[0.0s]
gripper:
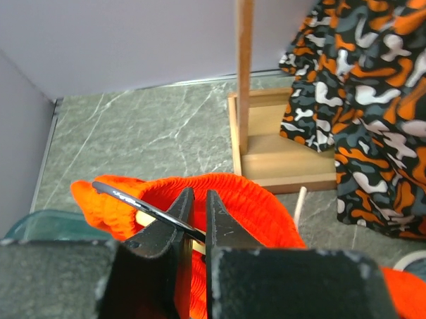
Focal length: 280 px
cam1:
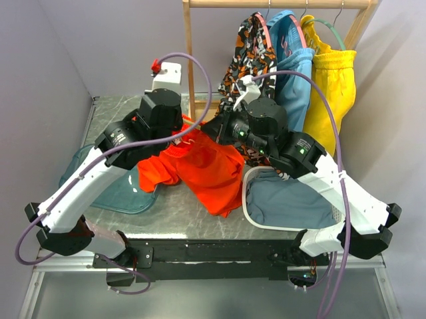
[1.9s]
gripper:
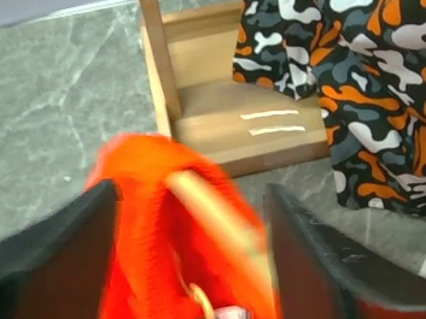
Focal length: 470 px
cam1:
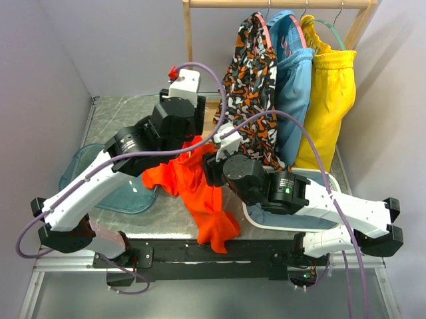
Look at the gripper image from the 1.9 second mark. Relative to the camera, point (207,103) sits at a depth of 25.2 inches.
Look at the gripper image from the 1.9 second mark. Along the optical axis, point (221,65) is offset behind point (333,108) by 5.5 inches.
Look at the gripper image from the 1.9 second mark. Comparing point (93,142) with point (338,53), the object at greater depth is point (93,142).
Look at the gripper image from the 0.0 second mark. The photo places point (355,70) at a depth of 15.2 inches.
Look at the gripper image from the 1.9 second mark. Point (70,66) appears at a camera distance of 27.0 inches.
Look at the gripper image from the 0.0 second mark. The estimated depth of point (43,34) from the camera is 23.3 inches.
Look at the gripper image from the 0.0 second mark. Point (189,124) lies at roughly 26.7 inches from the camera.
